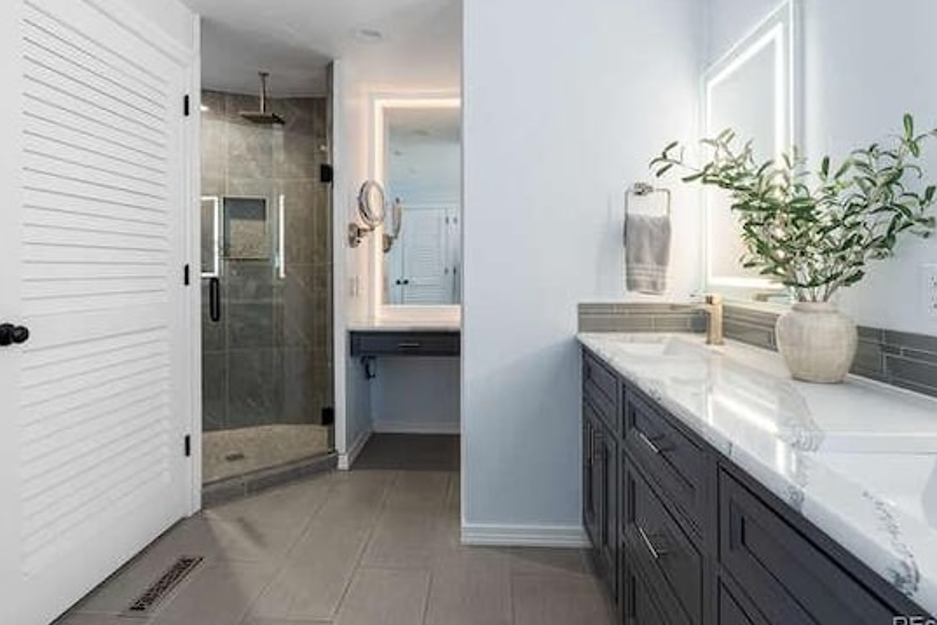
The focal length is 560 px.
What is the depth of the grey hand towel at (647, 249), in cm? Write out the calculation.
Opposite edges: (648, 215), (645, 294)
Physical size ~ 31.2 cm
Size in the image = sqrt((648 - 645)**2 + (294 - 215)**2) = 79 px
Distance from the camera = focal length * physical size / size in the image = 560 * 31.2 / 79 = 221.2 cm
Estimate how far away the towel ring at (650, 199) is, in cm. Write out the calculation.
Opposite edges: (624, 199), (671, 199)
Physical size ~ 19.5 cm
Size in the image = 671 - 624 = 47 px
Distance from the camera = focal length * physical size / size in the image = 560 * 19.5 / 47 = 232.3 cm
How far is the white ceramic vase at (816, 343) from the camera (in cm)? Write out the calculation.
Opposite edges: (775, 340), (857, 340)
Physical size ~ 19.7 cm
Size in the image = 857 - 775 = 82 px
Distance from the camera = focal length * physical size / size in the image = 560 * 19.7 / 82 = 134.5 cm
